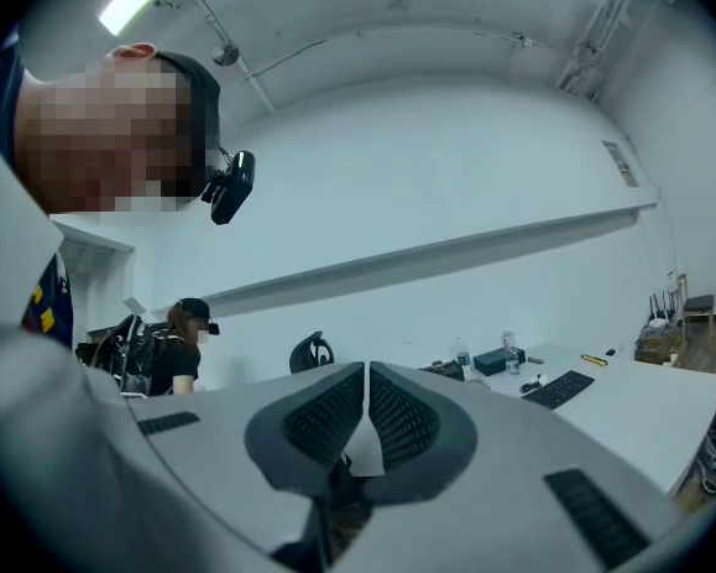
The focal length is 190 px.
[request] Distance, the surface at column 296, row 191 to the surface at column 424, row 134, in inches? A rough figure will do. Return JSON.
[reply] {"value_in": 36}
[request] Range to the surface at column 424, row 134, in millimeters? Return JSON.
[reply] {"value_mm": 935}
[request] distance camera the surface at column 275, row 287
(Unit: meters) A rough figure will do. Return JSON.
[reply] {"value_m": 1.19}
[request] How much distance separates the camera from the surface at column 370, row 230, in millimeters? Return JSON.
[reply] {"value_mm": 944}
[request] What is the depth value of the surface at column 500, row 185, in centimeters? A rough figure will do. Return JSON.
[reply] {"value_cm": 81}
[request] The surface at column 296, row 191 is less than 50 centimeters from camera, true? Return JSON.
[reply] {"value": false}
